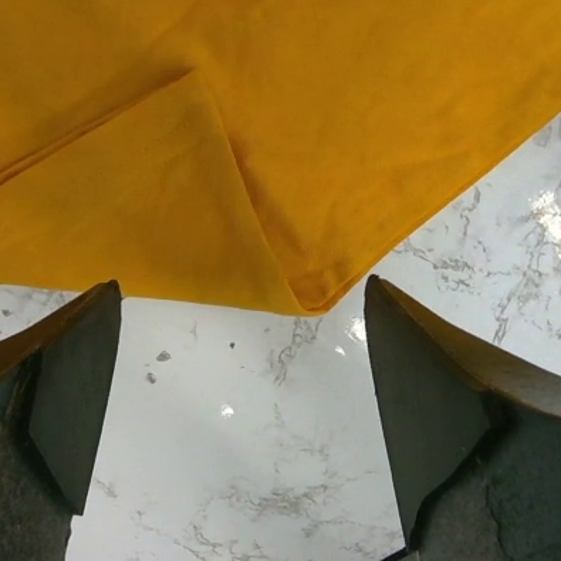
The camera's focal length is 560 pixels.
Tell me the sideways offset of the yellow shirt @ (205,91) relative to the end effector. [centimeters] Left: 1.1 cm.
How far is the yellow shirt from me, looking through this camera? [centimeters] 16.8 cm.
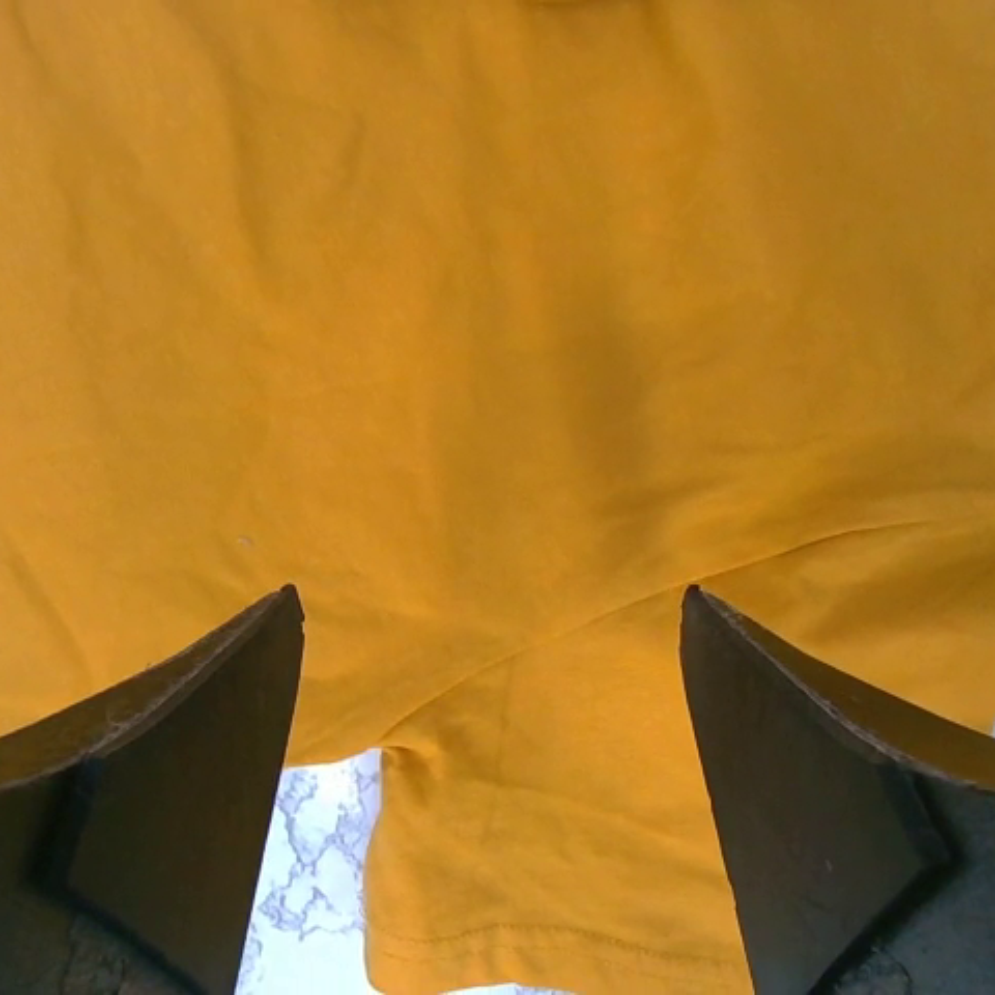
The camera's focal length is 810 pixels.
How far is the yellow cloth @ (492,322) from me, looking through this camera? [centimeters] 21.0 cm.
